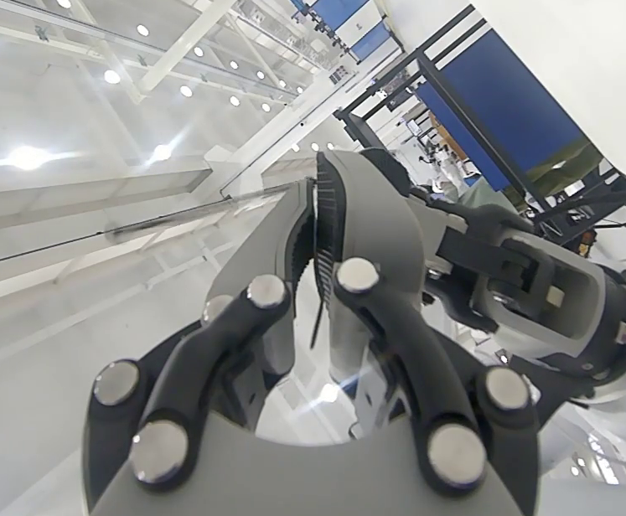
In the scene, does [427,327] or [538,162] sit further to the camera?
[538,162]

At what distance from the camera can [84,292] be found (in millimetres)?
3863

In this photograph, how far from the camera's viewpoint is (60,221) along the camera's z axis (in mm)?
3911

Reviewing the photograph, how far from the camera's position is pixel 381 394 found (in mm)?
85

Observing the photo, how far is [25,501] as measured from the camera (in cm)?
297.2

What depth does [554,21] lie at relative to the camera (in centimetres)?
49.0

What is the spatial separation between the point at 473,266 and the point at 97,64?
218.39 inches

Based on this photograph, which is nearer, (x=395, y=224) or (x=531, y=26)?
(x=395, y=224)

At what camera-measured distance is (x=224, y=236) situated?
553.9 centimetres

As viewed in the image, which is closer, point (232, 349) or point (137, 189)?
point (232, 349)

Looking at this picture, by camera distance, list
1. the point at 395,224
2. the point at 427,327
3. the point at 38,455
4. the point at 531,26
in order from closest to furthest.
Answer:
the point at 427,327
the point at 395,224
the point at 531,26
the point at 38,455

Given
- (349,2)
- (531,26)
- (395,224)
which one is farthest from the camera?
(349,2)

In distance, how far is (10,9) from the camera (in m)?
3.291

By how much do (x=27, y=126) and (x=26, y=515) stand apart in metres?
3.271

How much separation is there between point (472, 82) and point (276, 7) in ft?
16.844

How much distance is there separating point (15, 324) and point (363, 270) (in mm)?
4131

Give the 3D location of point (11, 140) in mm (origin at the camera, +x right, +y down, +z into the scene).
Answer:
(-2848, -1074, 3490)

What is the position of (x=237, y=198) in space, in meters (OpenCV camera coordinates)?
(-0.975, -0.797, 5.438)

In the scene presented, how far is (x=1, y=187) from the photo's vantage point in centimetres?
335.0

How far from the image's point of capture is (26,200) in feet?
11.976

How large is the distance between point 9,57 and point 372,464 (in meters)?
5.109

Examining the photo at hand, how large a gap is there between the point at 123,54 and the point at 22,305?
3213 mm

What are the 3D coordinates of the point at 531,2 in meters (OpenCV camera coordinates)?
(0.310, -0.350, 0.505)
